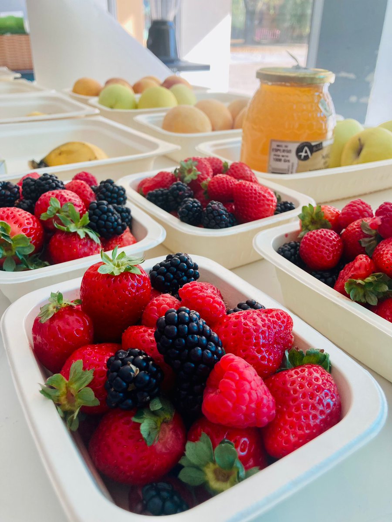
- For this image, determine the depth of the tray of berries at x=214, y=207.
- 600 millimeters.
- Find which of the honey jar and point x=231, y=383 lies farther from the camera.
- The honey jar.
- What's the range from the camera to the jar lid at x=295, y=75?
- 696 millimeters.
- Quick one: depth of the banana at x=69, y=155?
- 799 millimeters.
